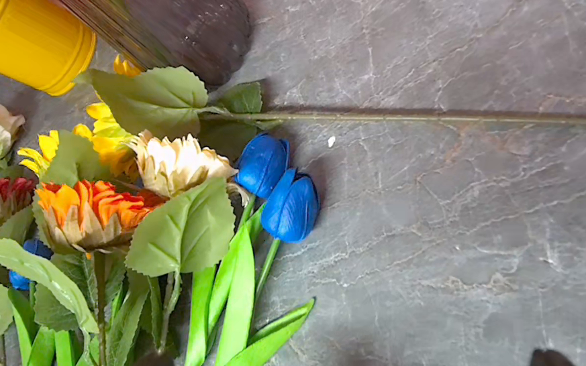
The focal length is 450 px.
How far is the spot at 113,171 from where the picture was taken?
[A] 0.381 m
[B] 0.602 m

[A] 0.381 m

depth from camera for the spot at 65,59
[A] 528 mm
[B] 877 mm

[A] 528 mm

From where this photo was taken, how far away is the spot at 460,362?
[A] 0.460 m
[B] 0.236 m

[B] 0.236 m

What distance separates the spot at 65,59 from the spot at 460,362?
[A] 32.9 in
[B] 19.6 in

[B] 19.6 in

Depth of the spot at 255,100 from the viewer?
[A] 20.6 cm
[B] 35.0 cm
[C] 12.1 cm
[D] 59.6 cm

[B] 35.0 cm

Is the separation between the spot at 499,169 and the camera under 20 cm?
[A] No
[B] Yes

[A] No

